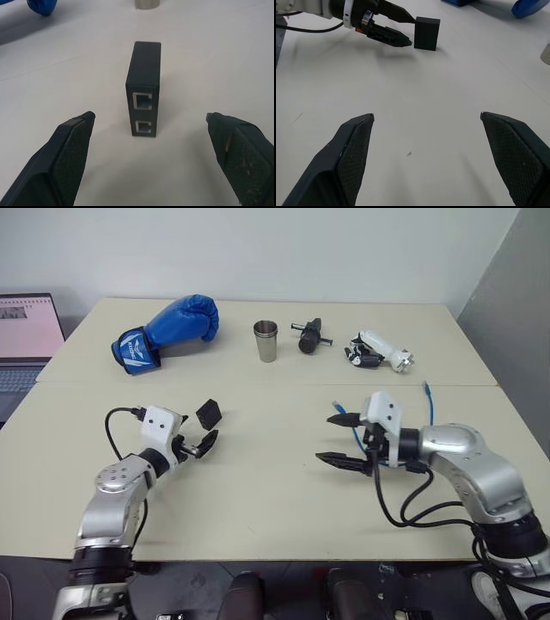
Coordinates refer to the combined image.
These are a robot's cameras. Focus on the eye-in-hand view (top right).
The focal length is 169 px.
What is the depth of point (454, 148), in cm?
19.6
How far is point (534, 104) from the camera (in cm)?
25.0
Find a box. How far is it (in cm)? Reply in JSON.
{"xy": [426, 33], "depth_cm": 31.2}
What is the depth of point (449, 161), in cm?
18.6
